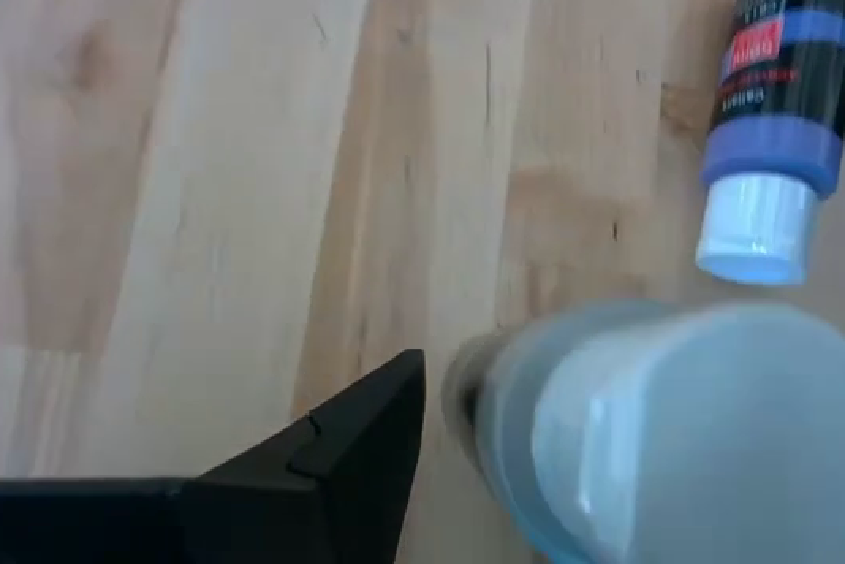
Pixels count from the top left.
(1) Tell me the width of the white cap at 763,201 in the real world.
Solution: 27 millimetres
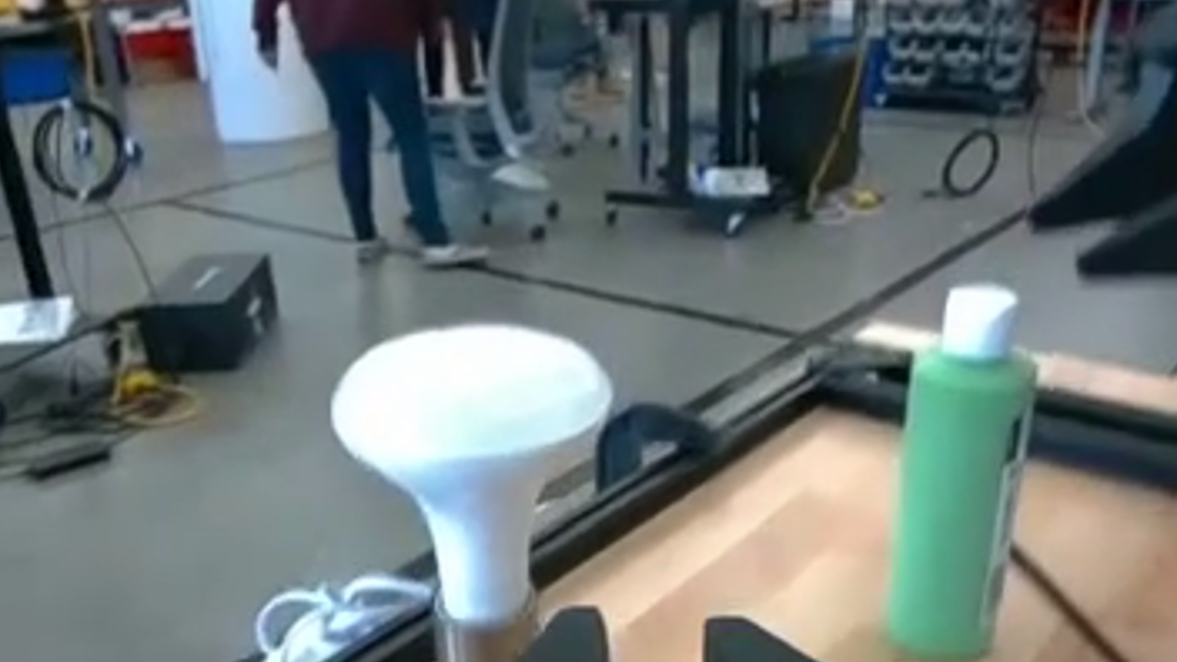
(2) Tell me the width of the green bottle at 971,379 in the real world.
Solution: 45 millimetres
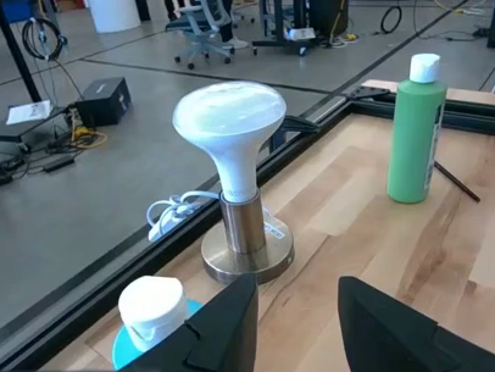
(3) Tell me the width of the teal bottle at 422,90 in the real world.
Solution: 46 millimetres
